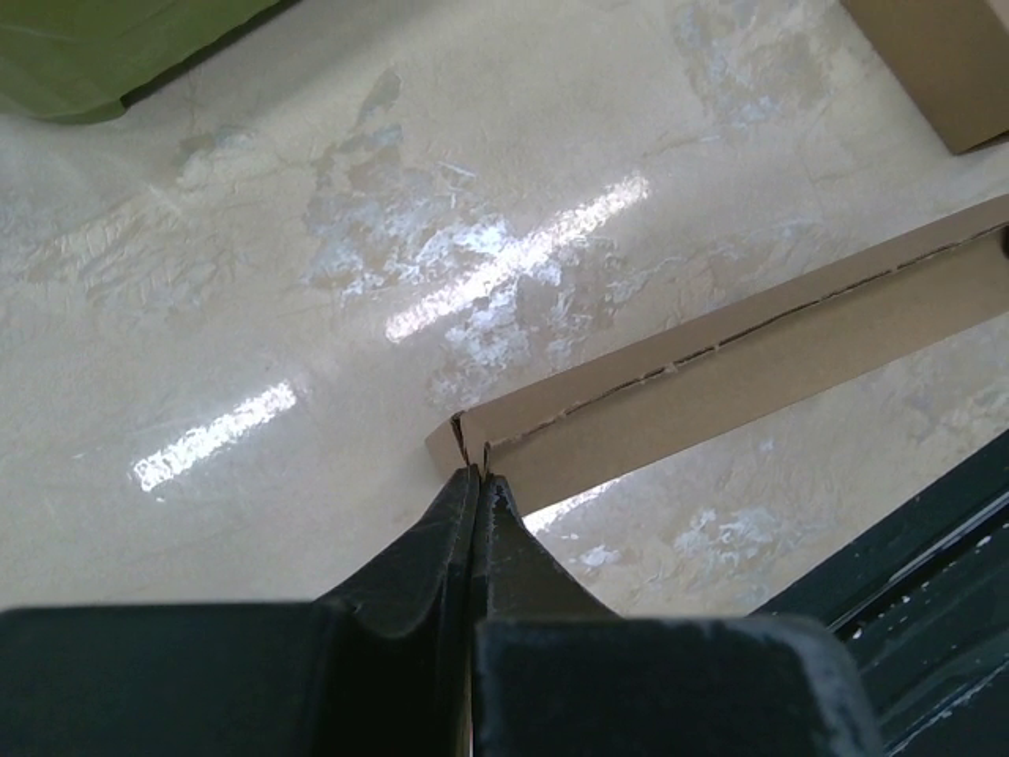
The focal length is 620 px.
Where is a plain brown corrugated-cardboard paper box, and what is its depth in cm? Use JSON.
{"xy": [590, 425], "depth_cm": 16.6}
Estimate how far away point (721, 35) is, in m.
0.327
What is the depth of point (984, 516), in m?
0.341
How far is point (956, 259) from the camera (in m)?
0.196
